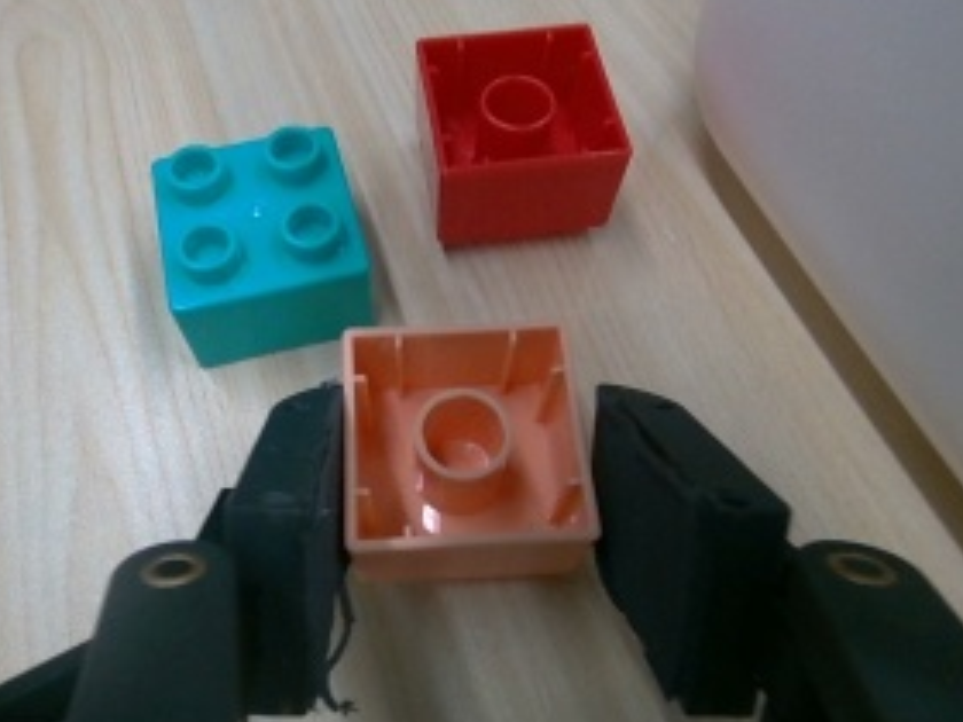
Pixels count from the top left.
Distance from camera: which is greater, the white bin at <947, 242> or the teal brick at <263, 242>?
The teal brick

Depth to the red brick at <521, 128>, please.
12.4 cm

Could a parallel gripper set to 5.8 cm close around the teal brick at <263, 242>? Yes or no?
Yes

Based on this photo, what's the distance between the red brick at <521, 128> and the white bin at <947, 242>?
6.3 cm

